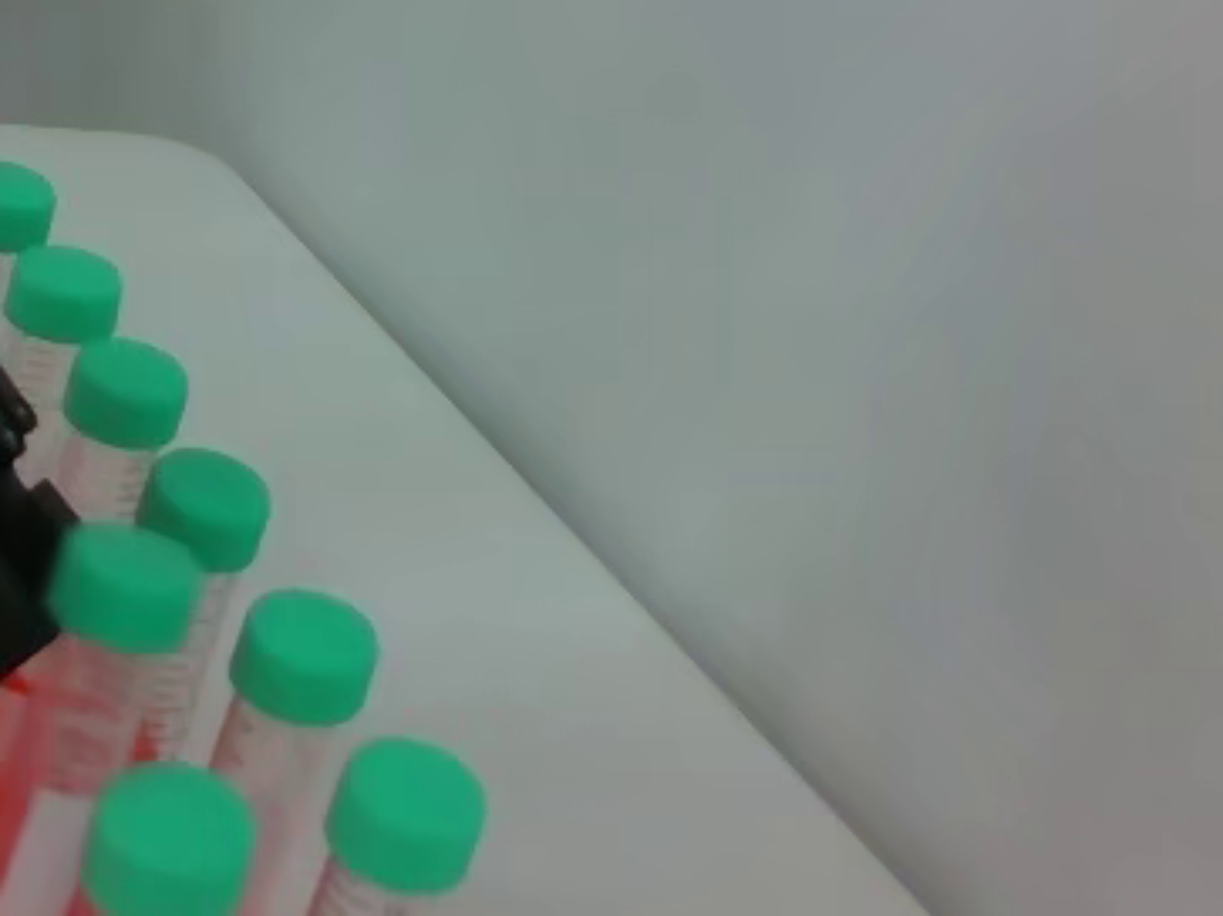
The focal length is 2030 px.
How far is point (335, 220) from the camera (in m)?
0.696
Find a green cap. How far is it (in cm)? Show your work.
Location: (409, 816)
Endpoints: (381, 887), (434, 745)
Size in pixels = √((434 − 381)² + (887 − 745)²) = 152 px
True size ≈ 2.0 cm
Distance = focal length × true size ÷ size in pixels = 2030 × 2.0 ÷ 152 = 26.7 cm
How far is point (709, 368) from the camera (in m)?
0.543
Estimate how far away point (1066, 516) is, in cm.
45.0
